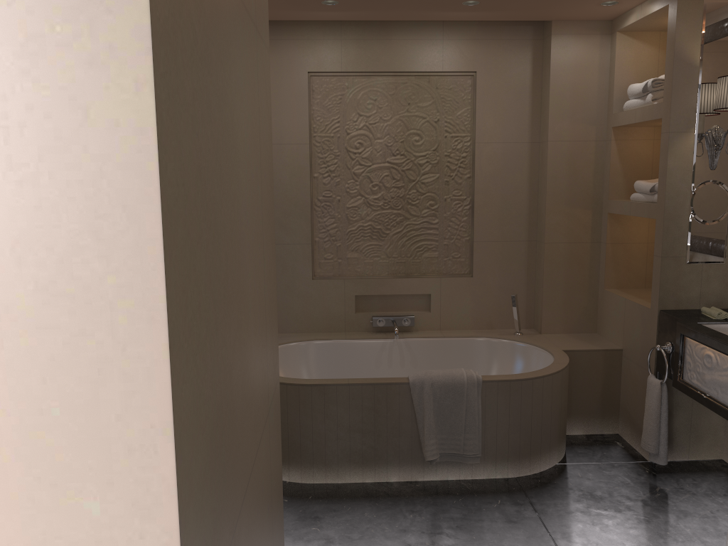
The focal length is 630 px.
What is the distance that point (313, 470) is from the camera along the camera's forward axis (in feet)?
10.6

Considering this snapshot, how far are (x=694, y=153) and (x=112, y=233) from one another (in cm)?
341

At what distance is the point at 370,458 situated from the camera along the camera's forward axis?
3.24 m

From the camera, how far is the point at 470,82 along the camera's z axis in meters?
4.04

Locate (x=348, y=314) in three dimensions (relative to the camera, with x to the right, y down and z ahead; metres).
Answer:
(-0.10, 0.28, 4.21)

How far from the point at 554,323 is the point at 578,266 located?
0.40m

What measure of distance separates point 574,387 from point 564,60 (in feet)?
6.56

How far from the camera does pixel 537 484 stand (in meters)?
3.23

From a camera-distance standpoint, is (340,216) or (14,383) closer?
(14,383)

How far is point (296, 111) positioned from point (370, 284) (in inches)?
47.5

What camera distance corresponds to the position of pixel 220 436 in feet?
2.12

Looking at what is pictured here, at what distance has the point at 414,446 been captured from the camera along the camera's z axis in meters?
3.24

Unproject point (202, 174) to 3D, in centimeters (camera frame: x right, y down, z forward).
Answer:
(-15, -9, 58)

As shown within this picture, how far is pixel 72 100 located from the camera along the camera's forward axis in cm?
43

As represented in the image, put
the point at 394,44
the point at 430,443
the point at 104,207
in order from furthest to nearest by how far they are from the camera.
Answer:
1. the point at 394,44
2. the point at 430,443
3. the point at 104,207

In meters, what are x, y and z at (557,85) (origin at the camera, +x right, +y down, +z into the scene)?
(1.20, -1.16, 3.89)

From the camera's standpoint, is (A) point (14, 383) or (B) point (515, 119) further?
(B) point (515, 119)

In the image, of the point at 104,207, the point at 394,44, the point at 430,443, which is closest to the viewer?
the point at 104,207

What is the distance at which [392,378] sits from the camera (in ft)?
10.7

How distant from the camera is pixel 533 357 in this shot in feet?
12.7

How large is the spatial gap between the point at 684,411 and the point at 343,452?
1871mm

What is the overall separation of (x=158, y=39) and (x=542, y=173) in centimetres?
388
